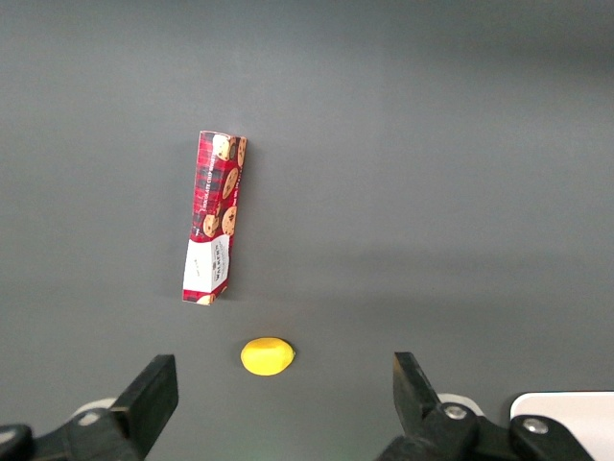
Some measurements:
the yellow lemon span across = 56 millimetres.
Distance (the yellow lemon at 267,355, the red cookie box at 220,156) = 302 millimetres.
